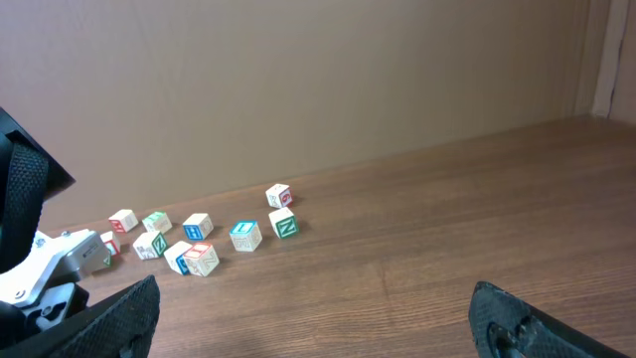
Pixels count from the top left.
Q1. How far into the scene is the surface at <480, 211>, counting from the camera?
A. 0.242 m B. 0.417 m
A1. B

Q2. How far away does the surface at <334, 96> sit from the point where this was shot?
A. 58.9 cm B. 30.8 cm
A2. A

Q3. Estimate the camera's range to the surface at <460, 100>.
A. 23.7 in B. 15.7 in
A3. A

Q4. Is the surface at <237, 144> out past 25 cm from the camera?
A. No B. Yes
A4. B

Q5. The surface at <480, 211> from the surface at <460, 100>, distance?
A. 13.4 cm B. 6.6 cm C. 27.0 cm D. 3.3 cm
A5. C

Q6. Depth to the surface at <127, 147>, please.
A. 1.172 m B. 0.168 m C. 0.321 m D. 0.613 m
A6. D

